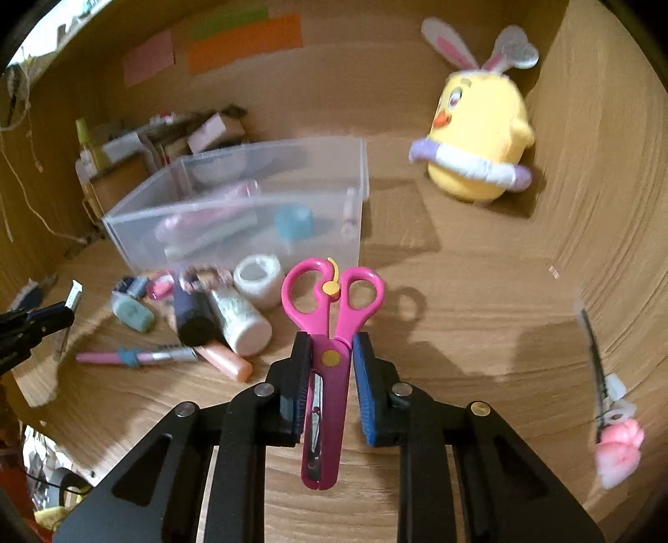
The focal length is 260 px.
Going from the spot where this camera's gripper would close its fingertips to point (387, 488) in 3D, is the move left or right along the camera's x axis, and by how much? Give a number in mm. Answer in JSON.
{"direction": "right", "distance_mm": 29}

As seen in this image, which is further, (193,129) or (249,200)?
(193,129)

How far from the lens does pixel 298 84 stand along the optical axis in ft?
1.053

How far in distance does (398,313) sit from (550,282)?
0.167 m

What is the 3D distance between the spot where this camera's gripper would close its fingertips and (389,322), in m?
0.062

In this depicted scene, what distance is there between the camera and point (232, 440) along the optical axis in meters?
0.055

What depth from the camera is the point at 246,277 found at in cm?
18.5

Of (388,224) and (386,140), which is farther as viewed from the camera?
(386,140)

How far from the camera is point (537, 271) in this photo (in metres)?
0.195

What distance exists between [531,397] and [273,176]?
350mm

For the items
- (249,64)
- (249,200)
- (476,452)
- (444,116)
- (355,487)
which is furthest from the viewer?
(249,64)

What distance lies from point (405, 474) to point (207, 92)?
52.1cm

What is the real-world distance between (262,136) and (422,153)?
0.277 metres

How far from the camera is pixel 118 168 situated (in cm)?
23.4

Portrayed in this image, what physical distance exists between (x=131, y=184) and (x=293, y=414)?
36.7cm

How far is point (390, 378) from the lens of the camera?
86mm

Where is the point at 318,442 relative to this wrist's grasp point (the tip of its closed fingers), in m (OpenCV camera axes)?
(-0.005, 0.032, -0.037)

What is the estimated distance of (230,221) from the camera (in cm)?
18.1

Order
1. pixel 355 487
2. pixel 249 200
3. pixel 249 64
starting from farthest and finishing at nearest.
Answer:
1. pixel 249 64
2. pixel 249 200
3. pixel 355 487

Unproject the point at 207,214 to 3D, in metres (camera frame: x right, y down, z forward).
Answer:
(-0.092, -0.048, 0.178)

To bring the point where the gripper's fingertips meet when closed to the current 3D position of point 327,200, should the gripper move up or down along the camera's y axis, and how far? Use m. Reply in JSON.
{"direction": "up", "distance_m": 0.087}

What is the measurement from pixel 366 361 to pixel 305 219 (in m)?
0.112

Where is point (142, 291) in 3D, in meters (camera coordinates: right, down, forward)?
(-0.187, 0.014, 0.211)

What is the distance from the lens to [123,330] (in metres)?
0.181

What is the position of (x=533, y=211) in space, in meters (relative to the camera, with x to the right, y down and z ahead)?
(0.269, -0.087, 0.252)

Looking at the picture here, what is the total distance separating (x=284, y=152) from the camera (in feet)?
0.933

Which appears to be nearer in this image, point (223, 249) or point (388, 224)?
point (223, 249)
